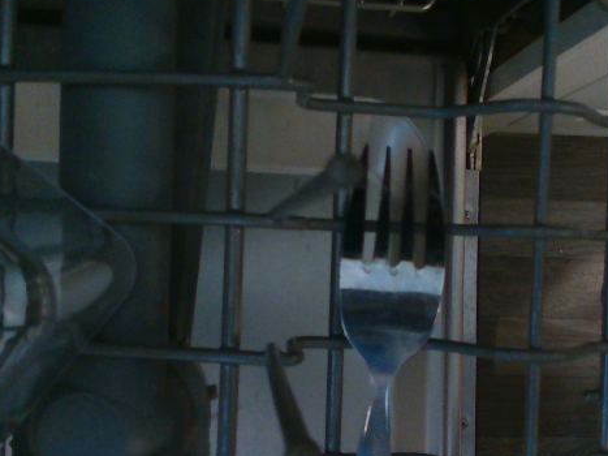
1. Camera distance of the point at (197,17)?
about 22.5 cm
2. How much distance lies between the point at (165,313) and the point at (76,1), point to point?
about 8.0 cm
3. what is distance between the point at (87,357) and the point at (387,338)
about 7.5 cm
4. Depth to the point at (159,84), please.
about 18.6 cm
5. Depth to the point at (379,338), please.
about 20.6 cm
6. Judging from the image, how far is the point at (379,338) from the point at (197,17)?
about 10.2 cm
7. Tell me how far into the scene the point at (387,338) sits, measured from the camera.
about 20.6 cm
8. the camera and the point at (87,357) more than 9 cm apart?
yes
